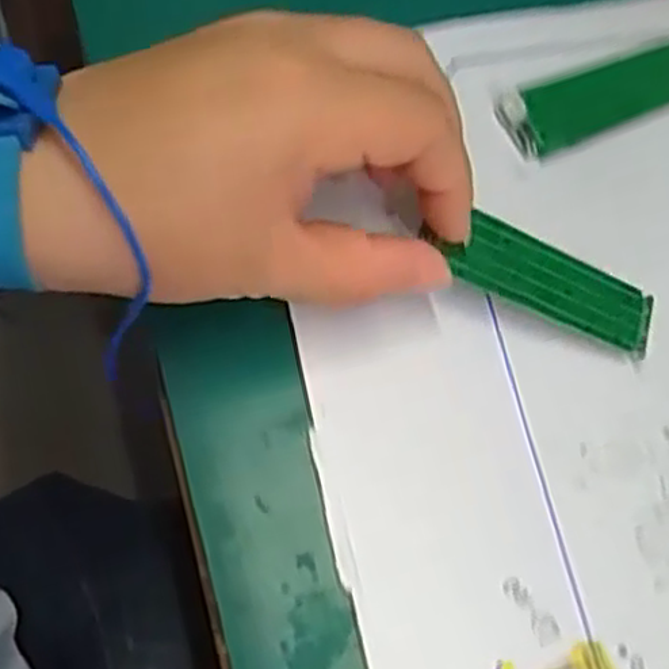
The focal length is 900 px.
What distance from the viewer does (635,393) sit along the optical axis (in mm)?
259

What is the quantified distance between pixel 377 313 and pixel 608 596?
98 millimetres

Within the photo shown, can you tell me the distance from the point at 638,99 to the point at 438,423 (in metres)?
0.14

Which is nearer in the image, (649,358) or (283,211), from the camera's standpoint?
(283,211)

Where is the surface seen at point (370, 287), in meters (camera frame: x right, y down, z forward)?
(0.010, -0.013, 0.244)

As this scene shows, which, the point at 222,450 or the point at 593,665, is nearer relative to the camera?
the point at 593,665

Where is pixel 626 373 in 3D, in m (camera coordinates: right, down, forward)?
(0.085, 0.011, 0.261)

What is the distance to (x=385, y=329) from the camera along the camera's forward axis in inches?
9.90

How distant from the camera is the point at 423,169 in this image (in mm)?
232

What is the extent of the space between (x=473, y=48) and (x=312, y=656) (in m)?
0.20

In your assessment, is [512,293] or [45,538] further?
[45,538]

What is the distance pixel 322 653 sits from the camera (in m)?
0.23

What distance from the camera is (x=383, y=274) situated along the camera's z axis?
24.3 centimetres

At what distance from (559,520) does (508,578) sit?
22 mm

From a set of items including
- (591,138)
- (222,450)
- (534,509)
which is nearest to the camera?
(534,509)

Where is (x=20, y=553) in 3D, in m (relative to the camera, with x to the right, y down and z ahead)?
(-0.152, 0.106, 0.428)

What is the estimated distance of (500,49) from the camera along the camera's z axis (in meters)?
0.31

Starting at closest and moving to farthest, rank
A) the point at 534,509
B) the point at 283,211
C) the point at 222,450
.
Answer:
the point at 283,211, the point at 534,509, the point at 222,450

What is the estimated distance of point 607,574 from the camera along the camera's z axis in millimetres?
240

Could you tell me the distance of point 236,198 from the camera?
21.4 centimetres

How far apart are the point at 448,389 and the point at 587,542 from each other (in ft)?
0.18

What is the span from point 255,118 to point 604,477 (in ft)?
0.45

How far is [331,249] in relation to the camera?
9.16 inches
